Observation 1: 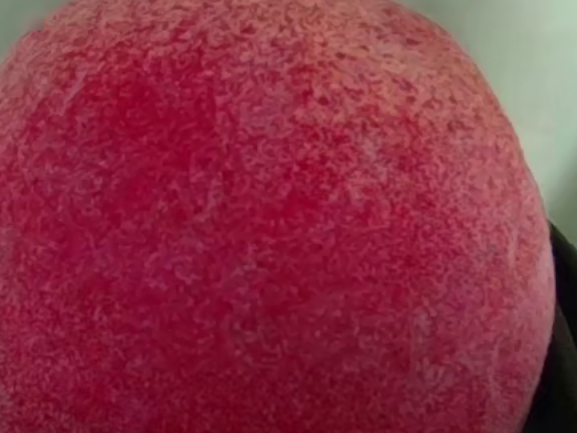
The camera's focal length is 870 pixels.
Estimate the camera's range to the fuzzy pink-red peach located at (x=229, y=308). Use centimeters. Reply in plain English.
7.5 cm or so.

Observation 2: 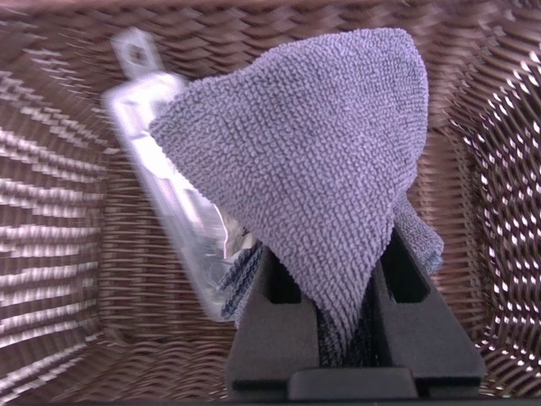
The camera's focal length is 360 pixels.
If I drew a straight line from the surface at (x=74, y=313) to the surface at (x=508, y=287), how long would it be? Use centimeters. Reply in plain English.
Roughly 25.6 cm in a straight line.

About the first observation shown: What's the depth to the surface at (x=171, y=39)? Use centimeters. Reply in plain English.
Roughly 8.0 cm.

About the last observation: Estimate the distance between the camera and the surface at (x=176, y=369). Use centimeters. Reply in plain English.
Maybe 20.3 cm.

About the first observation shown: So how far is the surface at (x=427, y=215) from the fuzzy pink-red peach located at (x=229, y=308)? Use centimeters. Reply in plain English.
That's roughly 1.9 cm.

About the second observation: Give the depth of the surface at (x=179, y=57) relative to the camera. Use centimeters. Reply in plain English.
Estimated at 19.9 cm.

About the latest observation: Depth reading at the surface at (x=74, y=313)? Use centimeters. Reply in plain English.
22.3 cm, roughly.

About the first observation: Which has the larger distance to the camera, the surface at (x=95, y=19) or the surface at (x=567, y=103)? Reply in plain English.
The surface at (x=567, y=103), I'd say.

